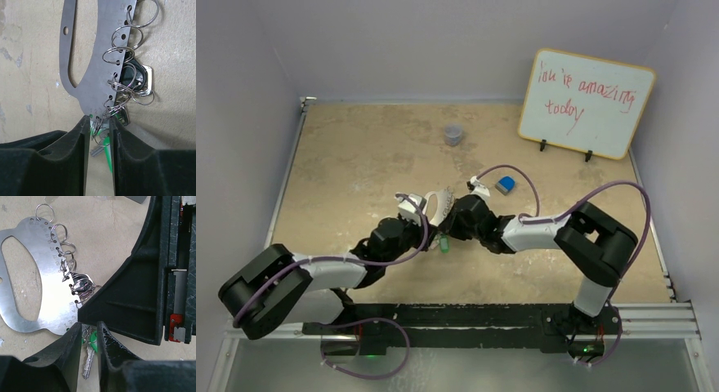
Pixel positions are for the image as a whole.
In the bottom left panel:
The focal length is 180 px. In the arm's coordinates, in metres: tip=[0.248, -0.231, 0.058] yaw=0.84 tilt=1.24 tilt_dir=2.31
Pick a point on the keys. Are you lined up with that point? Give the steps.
Keys: pixel (88, 359)
Where the gripper would land if it went straight down: (78, 334)
Error right in the image ≈ 0.012 m
Error up in the image ≈ -0.025 m
Image right, in the arm's axes = (cos(yaw), sin(yaw)) = (cos(0.84), sin(0.84)) = (0.667, 0.745)
Image up, in the arm's axes = (-sin(yaw), cos(yaw)) = (-0.745, 0.667)
Move = error right × image right + error up × image up = 0.012 × (0.667, 0.745) + (-0.025) × (-0.745, 0.667) = (0.027, -0.008) m
Goal = tip + move = (0.248, -0.231) + (0.027, -0.008) = (0.275, -0.239) m
Distance to move = √(0.027² + (-0.008)²) = 0.028 m
Lined up (within 0.02 m)? 0.028 ≥ 0.02, so no
